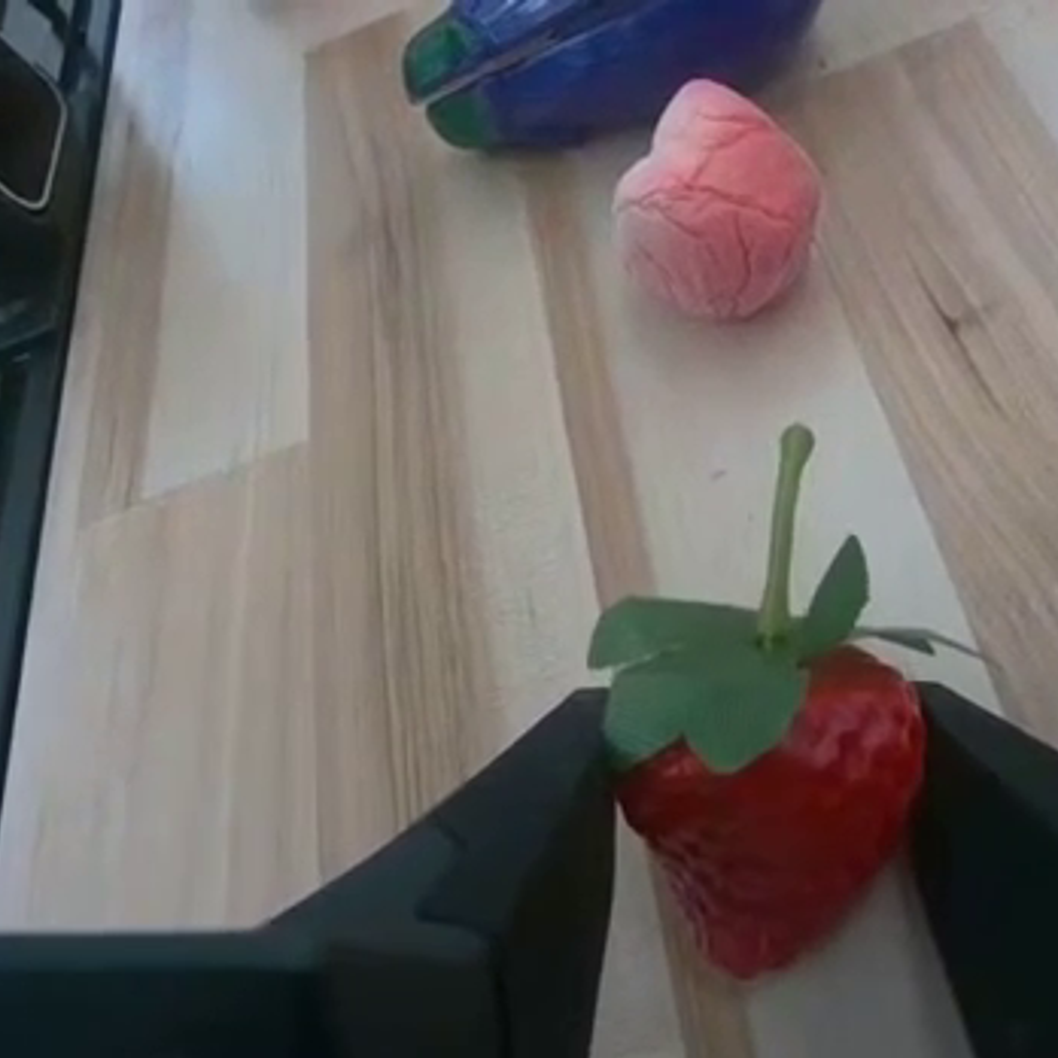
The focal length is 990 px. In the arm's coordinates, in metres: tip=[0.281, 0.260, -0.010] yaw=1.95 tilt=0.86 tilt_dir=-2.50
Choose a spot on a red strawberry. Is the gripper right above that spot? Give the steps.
Red strawberry: pixel (767, 798)
Where the gripper would land: (760, 720)
Offset right in the picture ≈ 0.003 m
Offset up in the picture ≈ -0.012 m
Picture right, in the arm's axes = (cos(yaw), sin(yaw)) = (cos(1.95), sin(1.95)) = (-0.370, 0.929)
Picture up, in the arm's axes = (-sin(yaw), cos(yaw)) = (-0.929, -0.370)
Move = offset right × picture right + offset up × picture up = 0.003 × (-0.370, 0.929) + (-0.012) × (-0.929, -0.370) = (0.010, 0.007) m
Goal = tip + move = (0.281, 0.260) + (0.010, 0.007) = (0.291, 0.267) m
Length of the move = √(0.010² + 0.007²) = 0.012 m
Lined up (within 0.02 m)? 0.012 < 0.02, so yes
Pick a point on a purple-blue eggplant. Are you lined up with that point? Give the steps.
Purple-blue eggplant: pixel (603, 56)
Where the gripper would land: (760, 720)
Offset right in the picture ≈ -0.020 m
Offset up in the picture ≈ 0.109 m
Picture right, in the arm's axes = (cos(yaw), sin(yaw)) = (cos(1.95), sin(1.95)) = (-0.370, 0.929)
Picture up, in the arm's axes = (-sin(yaw), cos(yaw)) = (-0.929, -0.370)
Move = offset right × picture right + offset up × picture up = -0.020 × (-0.370, 0.929) + 0.109 × (-0.929, -0.370) = (-0.094, -0.059) m
Goal = tip + move = (0.281, 0.260) + (-0.094, -0.059) = (0.187, 0.201) m
Length of the move = √((-0.094)² + (-0.059)²) = 0.111 m
Lined up (within 0.02 m)? 0.111 ≥ 0.02, so no
